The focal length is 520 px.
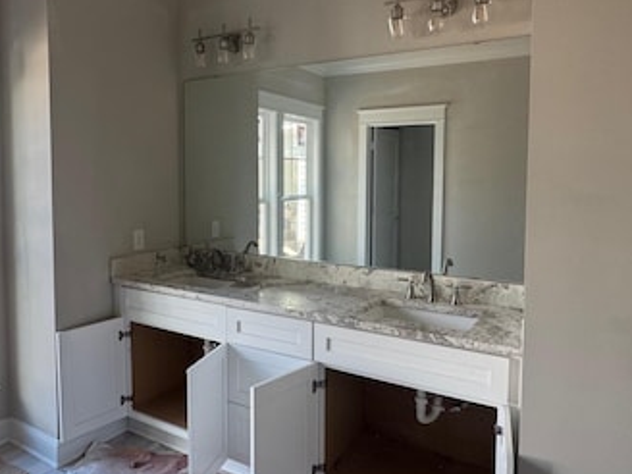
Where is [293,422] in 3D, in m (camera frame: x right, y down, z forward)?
(-0.10, 0.72, 2.07)

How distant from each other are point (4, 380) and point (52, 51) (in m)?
1.76

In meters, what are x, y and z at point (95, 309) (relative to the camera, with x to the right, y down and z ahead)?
(-1.18, 0.38, 2.67)

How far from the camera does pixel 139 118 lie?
9.17ft

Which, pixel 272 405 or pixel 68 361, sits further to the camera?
pixel 68 361

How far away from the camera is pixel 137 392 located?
294 centimetres

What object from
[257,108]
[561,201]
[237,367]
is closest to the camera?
[561,201]

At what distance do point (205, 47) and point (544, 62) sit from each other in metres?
2.04

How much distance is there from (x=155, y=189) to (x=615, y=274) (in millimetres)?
2329

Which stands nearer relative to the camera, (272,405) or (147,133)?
(272,405)

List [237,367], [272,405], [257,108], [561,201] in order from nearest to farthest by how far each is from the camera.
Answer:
1. [561,201]
2. [272,405]
3. [237,367]
4. [257,108]

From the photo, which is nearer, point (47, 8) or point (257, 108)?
point (47, 8)

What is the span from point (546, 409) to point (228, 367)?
1.34 metres

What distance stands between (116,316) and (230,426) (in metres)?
0.90

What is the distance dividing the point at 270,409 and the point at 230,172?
1508 mm

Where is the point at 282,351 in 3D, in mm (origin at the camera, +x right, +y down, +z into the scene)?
(-158, 492, 2274)

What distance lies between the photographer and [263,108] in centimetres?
283

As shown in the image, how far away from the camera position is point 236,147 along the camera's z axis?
2.96m

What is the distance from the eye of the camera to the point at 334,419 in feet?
7.69

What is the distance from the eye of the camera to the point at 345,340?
211 centimetres

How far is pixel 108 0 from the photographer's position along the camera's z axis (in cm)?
253

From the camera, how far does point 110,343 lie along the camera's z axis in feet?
8.89

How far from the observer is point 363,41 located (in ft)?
8.14
